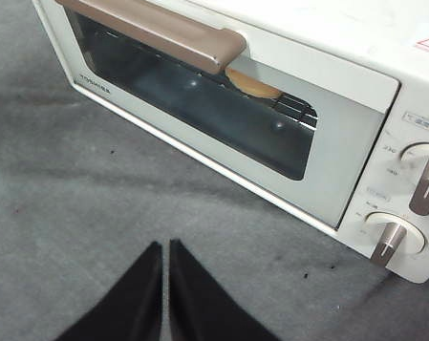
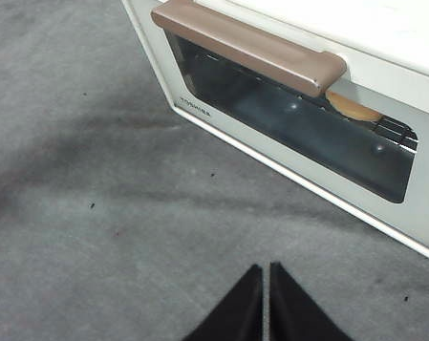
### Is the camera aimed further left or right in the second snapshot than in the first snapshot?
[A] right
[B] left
B

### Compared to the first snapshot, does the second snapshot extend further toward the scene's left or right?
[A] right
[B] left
B

